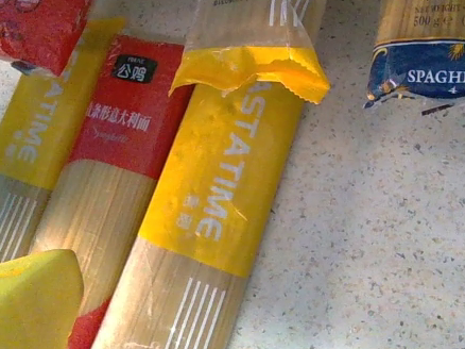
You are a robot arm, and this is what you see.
In the camera view, which horizontal direction from the blue-ended pack located at (464, 27) is the gripper in?
a) right b) left
b) left
Down or up — which way should the gripper shift in the frame to retreat from the blue-ended pack located at (464, 27)?
a) up b) down
b) down
